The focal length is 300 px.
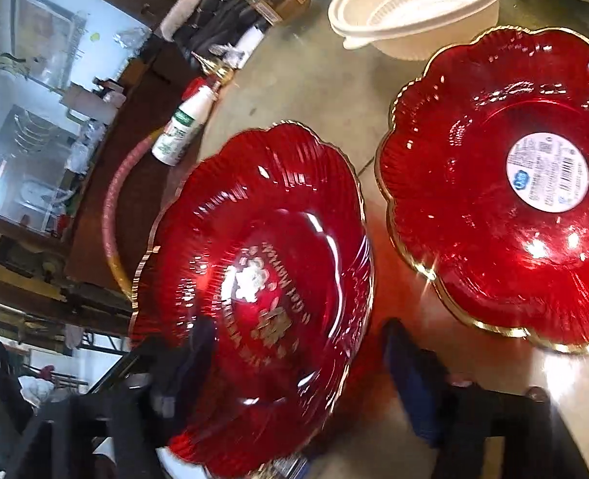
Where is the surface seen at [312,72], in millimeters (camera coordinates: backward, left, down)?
(-298, -20, -188)

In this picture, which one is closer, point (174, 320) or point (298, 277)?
point (298, 277)

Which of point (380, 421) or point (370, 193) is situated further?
point (370, 193)

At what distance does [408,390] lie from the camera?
8.2cm

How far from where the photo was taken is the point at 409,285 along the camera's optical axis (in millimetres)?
164

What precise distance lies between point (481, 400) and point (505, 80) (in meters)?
0.15

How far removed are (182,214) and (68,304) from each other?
1048mm

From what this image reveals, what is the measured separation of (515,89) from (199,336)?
19.1cm

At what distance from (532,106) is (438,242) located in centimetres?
9.5

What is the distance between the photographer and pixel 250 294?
193 mm

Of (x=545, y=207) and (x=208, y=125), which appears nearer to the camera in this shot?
(x=545, y=207)

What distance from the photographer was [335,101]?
25.8 centimetres

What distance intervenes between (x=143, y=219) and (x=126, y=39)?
2.755 ft

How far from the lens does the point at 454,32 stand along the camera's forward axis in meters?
0.12

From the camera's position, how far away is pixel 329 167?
133mm

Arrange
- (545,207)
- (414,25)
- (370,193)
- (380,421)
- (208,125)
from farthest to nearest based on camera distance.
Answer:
1. (208,125)
2. (370,193)
3. (380,421)
4. (414,25)
5. (545,207)

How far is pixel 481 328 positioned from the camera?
81mm

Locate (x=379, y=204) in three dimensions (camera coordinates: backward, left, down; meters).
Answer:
(-0.195, -0.057, -0.024)

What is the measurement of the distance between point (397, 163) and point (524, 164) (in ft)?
0.21

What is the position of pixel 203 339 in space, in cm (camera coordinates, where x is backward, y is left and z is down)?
(-10.6, 3.5, 3.8)

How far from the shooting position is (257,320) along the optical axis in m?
0.18

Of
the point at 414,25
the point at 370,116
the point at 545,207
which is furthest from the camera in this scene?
the point at 370,116

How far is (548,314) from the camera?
2.78 inches
